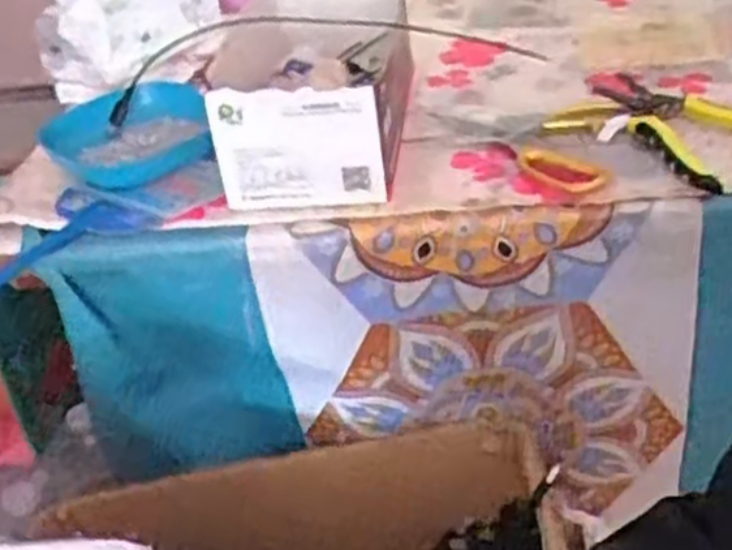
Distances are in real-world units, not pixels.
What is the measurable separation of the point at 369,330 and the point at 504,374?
0.117 meters

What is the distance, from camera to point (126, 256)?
711 mm

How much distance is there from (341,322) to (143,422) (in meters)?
0.222

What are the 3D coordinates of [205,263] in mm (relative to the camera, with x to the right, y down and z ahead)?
(-116, -8, 714)

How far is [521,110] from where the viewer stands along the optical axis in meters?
0.809

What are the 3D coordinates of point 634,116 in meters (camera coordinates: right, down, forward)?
(0.209, -0.123, 0.749)

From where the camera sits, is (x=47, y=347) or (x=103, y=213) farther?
(x=47, y=347)

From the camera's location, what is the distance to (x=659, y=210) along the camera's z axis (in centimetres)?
67.5

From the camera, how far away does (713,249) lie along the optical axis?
0.694 metres

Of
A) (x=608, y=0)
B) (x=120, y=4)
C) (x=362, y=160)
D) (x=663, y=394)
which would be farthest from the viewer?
(x=608, y=0)

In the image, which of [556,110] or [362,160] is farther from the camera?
[556,110]

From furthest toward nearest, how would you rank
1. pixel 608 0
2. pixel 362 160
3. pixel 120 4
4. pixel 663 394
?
pixel 608 0 → pixel 120 4 → pixel 663 394 → pixel 362 160

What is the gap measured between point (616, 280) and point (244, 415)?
33.4cm

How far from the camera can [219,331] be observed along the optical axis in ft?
2.507

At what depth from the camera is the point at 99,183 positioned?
761 millimetres

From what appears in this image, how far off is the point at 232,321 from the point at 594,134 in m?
0.313

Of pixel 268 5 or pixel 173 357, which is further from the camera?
pixel 268 5

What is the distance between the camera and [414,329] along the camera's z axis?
74.4 cm

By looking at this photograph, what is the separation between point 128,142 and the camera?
820 millimetres

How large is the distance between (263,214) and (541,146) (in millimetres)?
216

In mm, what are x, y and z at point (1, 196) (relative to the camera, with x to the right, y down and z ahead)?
(-279, -61, 760)

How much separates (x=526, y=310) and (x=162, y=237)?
0.274 meters

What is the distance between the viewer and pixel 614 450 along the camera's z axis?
2.694ft
